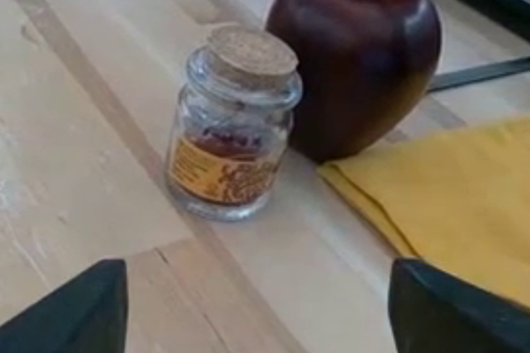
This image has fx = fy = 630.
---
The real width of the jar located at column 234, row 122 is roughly 3.9 cm.
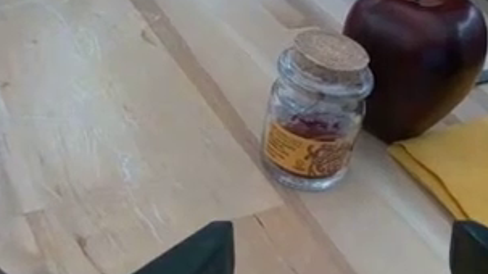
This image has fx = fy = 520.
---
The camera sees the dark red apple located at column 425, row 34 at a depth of 22.2 cm.
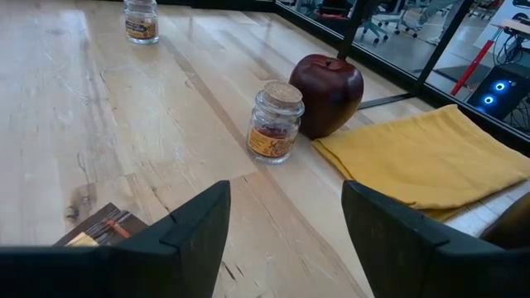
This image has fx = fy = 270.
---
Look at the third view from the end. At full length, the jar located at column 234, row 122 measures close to 6.6 cm.
